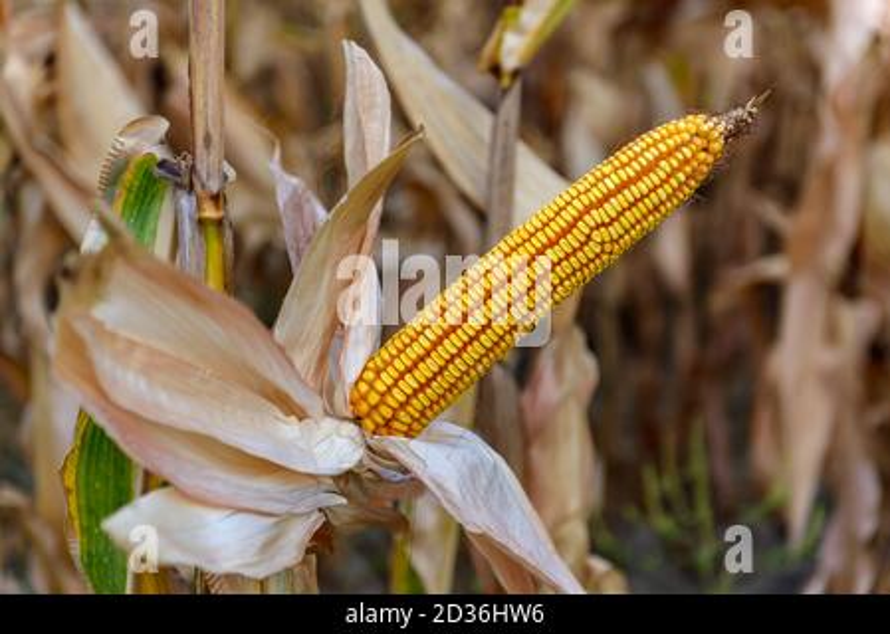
Before I go further, how long is the corn cob (mm)?
201 millimetres
How far is the dry brown leaf seen at (217, 535) away from the corn cob seen at (544, 252) (mm)?
170 millimetres
Depth of the dry brown leaf seen at (217, 535) from the viewer (mm)?
807 millimetres
